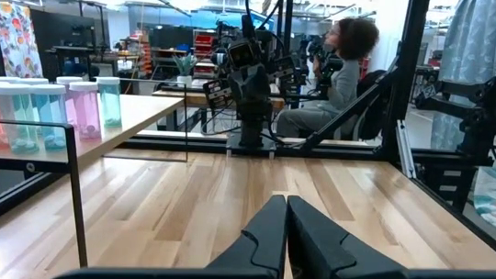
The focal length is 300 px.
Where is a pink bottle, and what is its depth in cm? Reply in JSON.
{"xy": [83, 90], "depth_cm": 30.8}
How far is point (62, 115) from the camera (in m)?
0.290
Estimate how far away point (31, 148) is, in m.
0.280
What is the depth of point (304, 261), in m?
0.080
